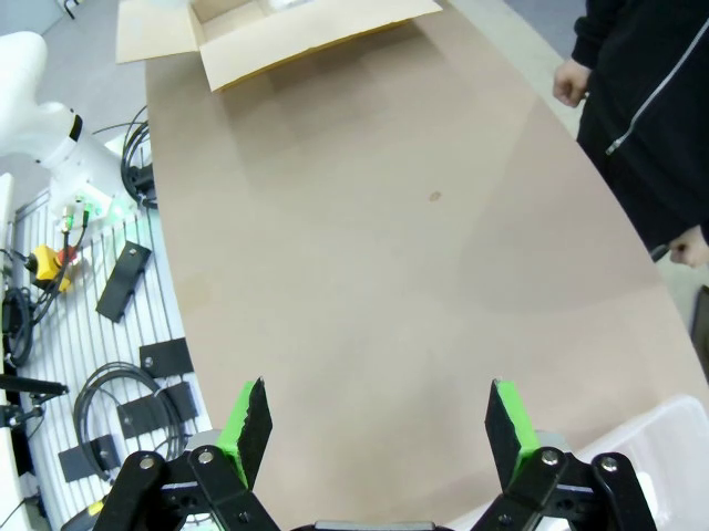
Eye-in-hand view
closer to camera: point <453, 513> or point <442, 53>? Point <453, 513>.
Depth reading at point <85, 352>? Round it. 63 centimeters.
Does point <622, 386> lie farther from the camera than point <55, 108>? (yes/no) No.
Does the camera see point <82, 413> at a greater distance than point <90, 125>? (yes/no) No.
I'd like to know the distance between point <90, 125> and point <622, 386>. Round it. 255 centimeters.
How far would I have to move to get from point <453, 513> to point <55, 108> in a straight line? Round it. 84 centimeters.
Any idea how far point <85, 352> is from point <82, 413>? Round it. 12 centimeters.
